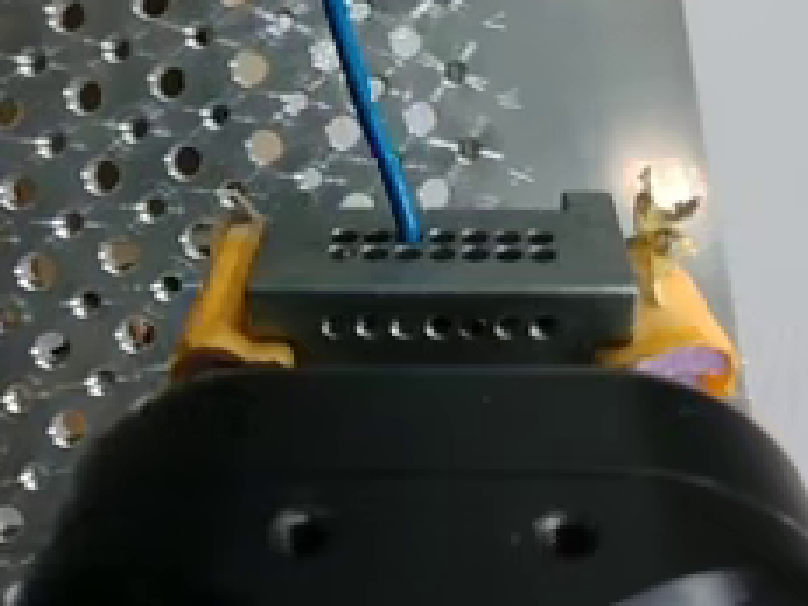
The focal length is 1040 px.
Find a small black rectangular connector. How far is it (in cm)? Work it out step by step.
Location: (508, 292)
Opposite edges: (253, 278), (631, 278)
Apparent size = 631 - 253 = 378 px
True size ~ 4.2 cm
Depth = focal length * true size / apparent size = 1040 * 4.2 / 378 = 11.6 cm
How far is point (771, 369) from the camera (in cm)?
29.4
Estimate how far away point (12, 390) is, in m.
0.261
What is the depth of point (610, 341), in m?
0.116
